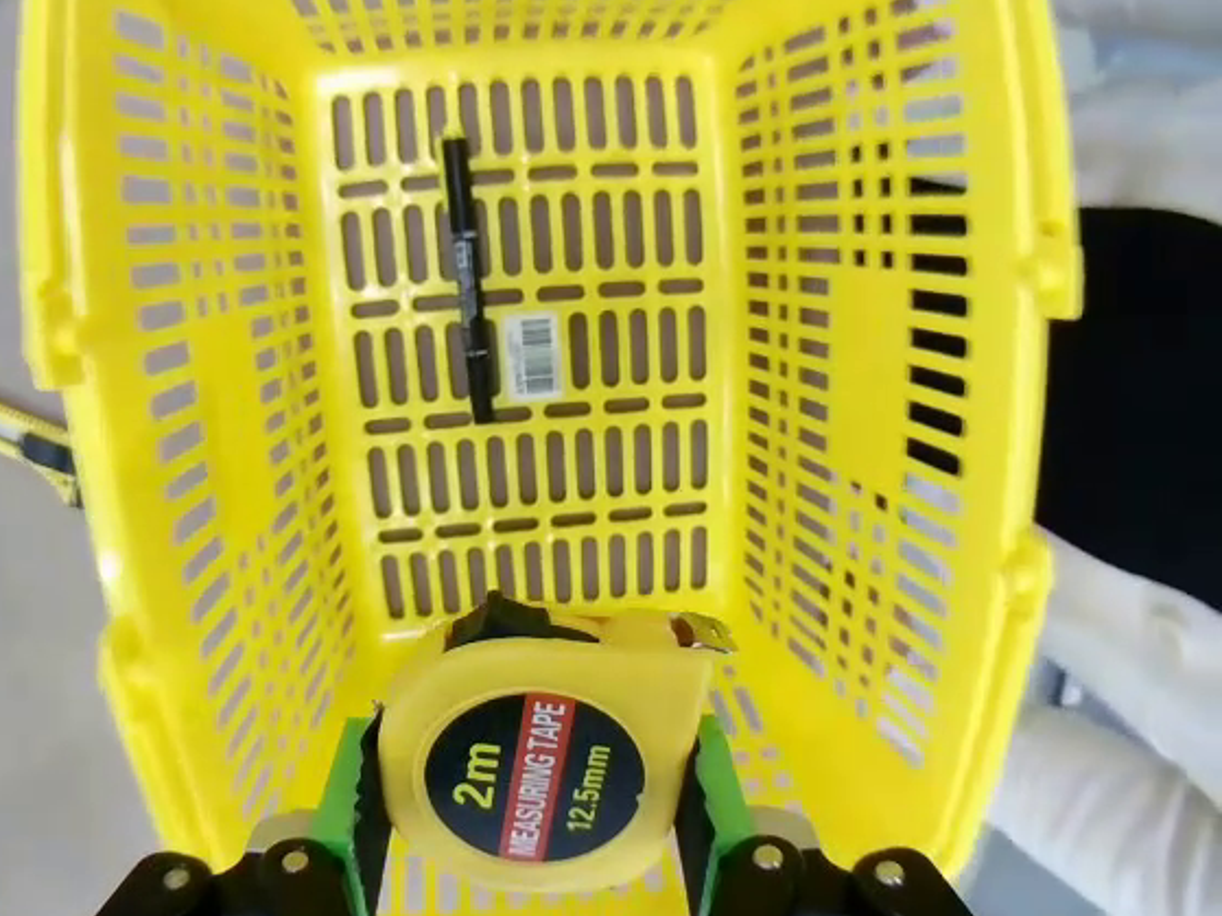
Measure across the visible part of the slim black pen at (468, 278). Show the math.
Real size: about 12.6 cm
Edges: (453, 137), (485, 422)
Size in pixels = sqrt((485 - 453)^2 + (422 - 137)^2) = 287 px
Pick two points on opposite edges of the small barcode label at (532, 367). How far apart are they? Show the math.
Real size: about 3.7 cm
Edges: (529, 315), (535, 398)
Size in pixels = sqrt((535 - 529)^2 + (398 - 315)^2) = 83 px
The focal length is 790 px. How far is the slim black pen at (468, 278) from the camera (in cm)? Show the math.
Distance from the camera = focal length * real size / size in pixels = 790 * 12.6 / 287 = 34.7 cm
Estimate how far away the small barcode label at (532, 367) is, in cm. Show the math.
Distance from the camera = focal length * real size / size in pixels = 790 * 3.7 / 83 = 35.2 cm
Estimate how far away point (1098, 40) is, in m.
0.265
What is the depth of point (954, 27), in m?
0.172
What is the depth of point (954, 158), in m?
0.190
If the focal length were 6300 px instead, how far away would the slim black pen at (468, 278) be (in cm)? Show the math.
Distance from the camera = focal length * real size / size in pixels = 6300 * 12.6 / 287 = 276.6 cm
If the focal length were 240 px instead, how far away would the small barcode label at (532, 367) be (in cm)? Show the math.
Distance from the camera = focal length * real size / size in pixels = 240 * 3.7 / 83 = 10.7 cm
